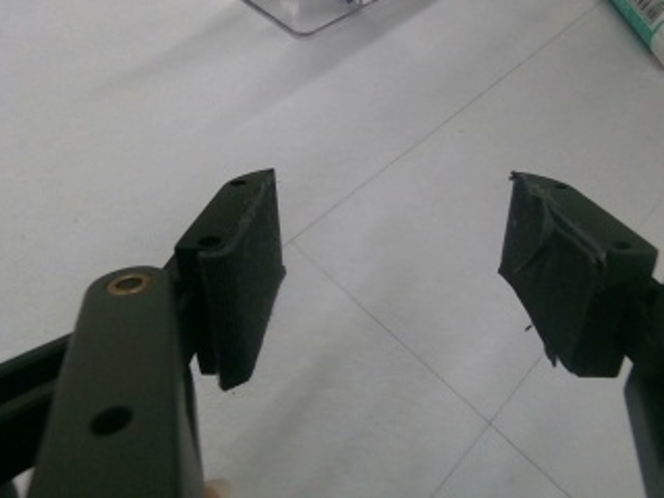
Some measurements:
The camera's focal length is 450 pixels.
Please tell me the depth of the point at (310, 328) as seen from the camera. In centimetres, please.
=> 15.2 centimetres
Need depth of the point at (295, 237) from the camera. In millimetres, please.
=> 172 millimetres
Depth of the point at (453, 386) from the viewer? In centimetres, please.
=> 14.1 centimetres
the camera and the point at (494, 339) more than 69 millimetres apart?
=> yes
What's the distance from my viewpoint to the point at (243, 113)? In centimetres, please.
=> 20.8 centimetres
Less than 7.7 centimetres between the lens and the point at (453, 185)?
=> no
